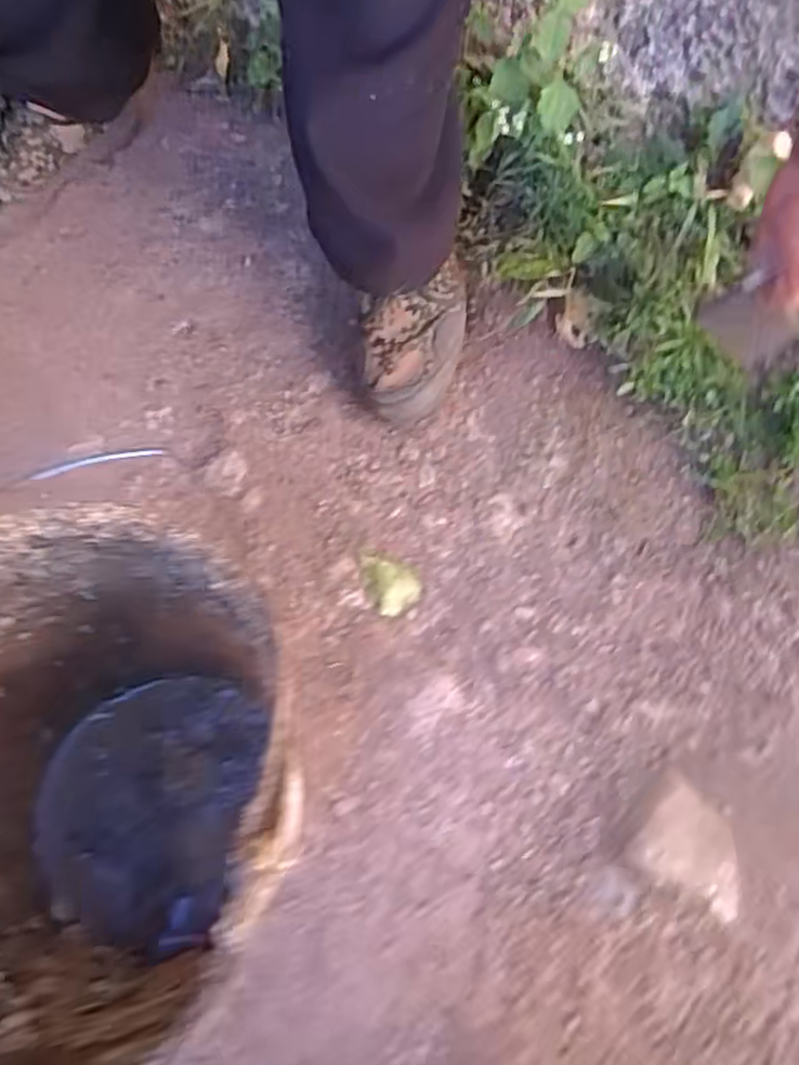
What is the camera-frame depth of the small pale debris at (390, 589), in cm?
56.8
